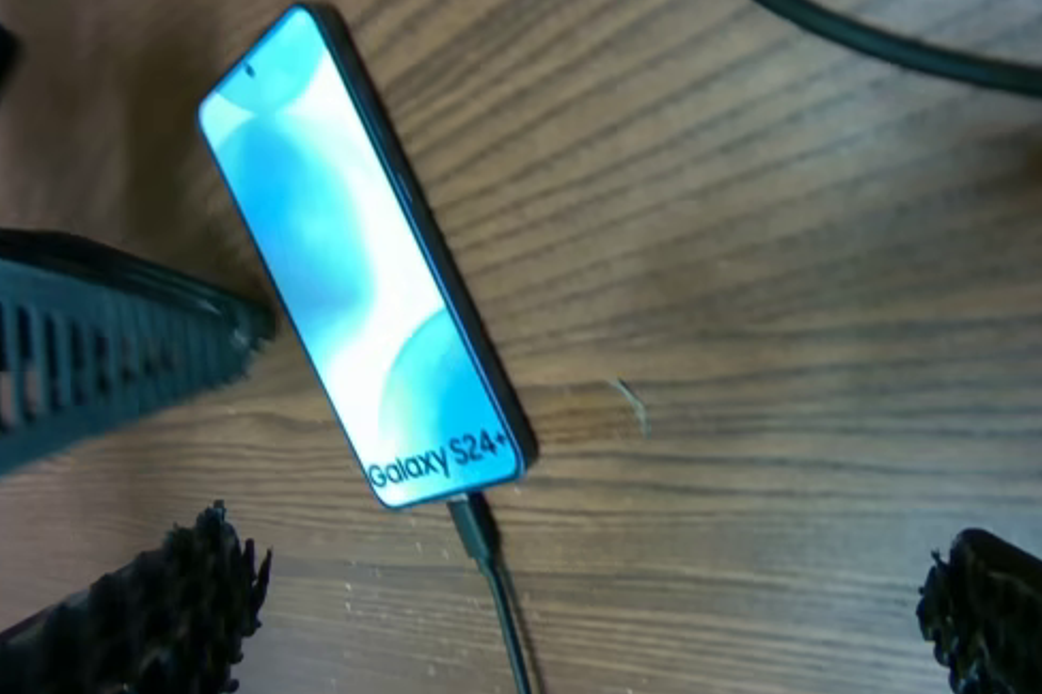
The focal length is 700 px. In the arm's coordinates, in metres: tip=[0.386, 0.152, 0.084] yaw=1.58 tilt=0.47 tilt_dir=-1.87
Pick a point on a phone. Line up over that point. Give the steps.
Phone: at (297, 131)
Spot straight below the gripper: (773, 355)
Offset right in the image ~ -0.153 m
Offset up in the image ~ 0.051 m
Image right, in the arm's axes = (cos(yaw), sin(yaw)) = (cos(1.58), sin(1.58)) = (-0.009, 1.000)
Image up, in the arm's axes = (-sin(yaw), cos(yaw)) = (-1.000, -0.009)
Move = offset right * image right + offset up * image up = -0.153 * (-0.009, 1.000) + 0.051 * (-1.000, -0.009) = (-0.050, -0.153) m
Target = tip + move = (0.386, 0.152) + (-0.050, -0.153) = (0.336, -0.001) m
Length of the move = sqrt((-0.050)**2 + (-0.153)**2) = 0.161 m
Lined up to begin with (within 0.02 m)? 0.161 >= 0.02, so no
